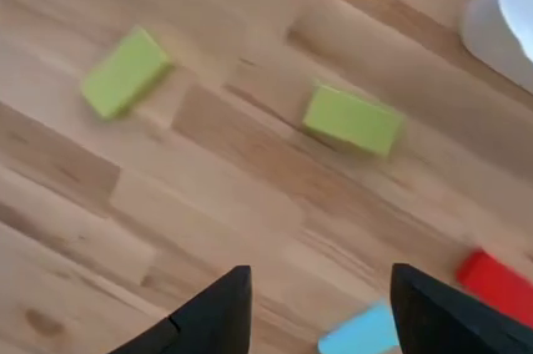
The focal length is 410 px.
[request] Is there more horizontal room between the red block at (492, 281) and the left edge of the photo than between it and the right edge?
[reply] yes
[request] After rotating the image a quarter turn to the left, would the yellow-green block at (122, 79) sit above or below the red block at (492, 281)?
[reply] below
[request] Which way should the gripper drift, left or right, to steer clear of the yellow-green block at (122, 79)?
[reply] right
